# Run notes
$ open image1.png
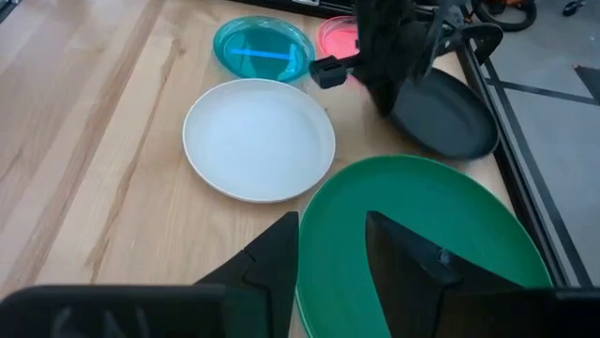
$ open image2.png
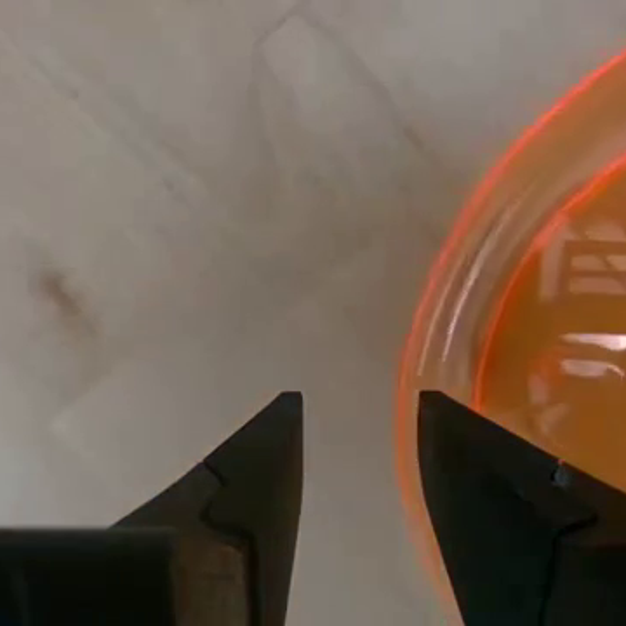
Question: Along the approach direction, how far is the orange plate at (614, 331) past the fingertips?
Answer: 0.5 cm

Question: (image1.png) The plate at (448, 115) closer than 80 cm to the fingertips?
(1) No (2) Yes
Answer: (2)

